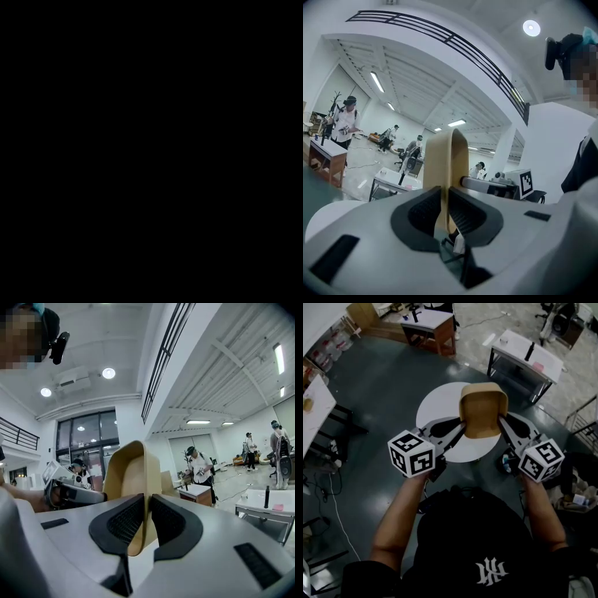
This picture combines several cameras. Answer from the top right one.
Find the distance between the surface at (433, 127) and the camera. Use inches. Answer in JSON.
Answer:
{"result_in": 184.9}
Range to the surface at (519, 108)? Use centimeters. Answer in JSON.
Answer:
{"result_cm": 221.0}
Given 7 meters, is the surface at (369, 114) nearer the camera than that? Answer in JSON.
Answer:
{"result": true}
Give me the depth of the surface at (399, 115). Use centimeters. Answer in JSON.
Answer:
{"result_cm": 419.8}
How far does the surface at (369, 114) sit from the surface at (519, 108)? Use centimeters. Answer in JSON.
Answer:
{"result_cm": 680.9}
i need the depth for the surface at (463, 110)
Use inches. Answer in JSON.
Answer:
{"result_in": 106.5}
